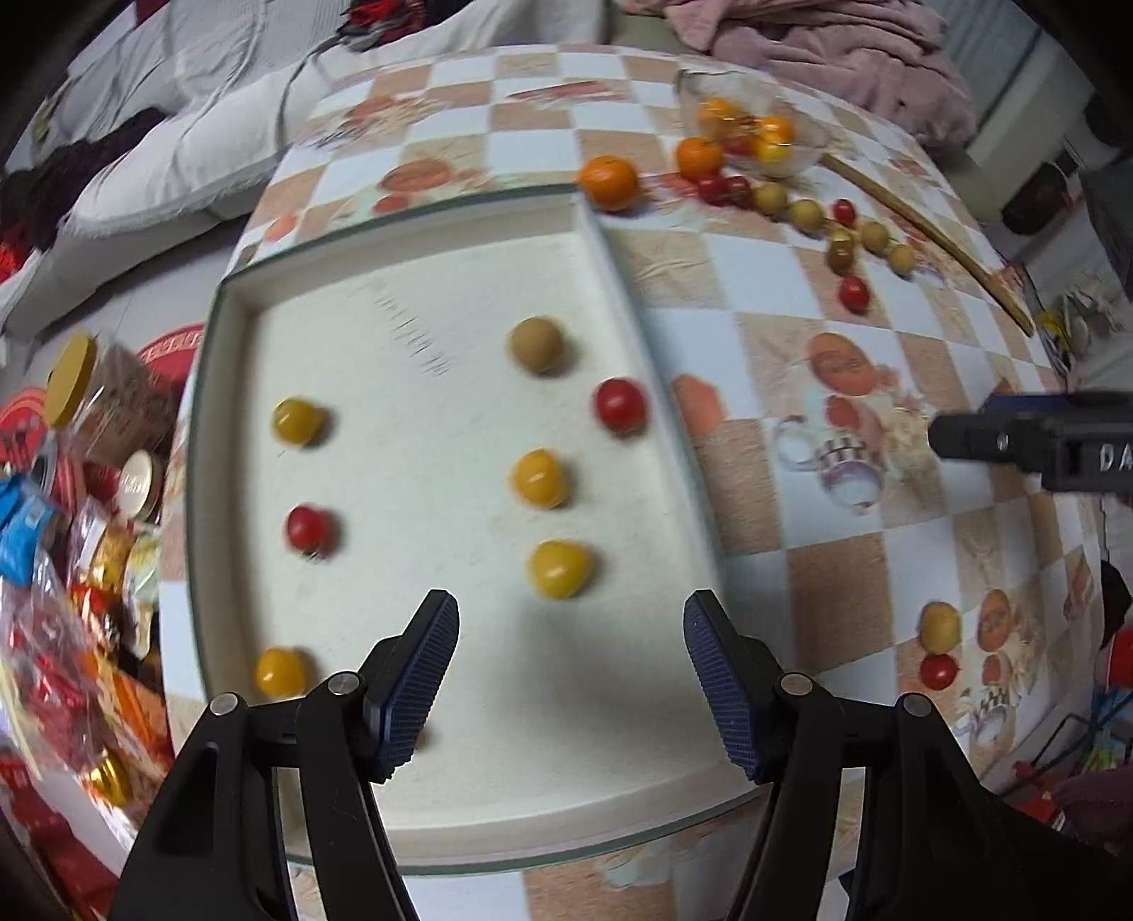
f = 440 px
The red tomato at (619, 404) measures 0.022 m across.
The red tomato at (619, 404) sits 0.169 m from the camera.
Along the camera's viewing axis, the shallow white rectangular tray at (496, 815) is 0.141 m out.
